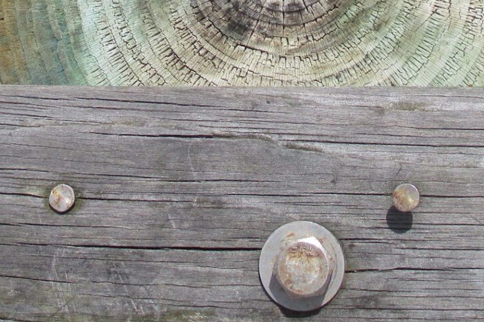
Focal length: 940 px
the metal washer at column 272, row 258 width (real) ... 4 cm
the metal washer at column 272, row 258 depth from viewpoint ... 37 cm
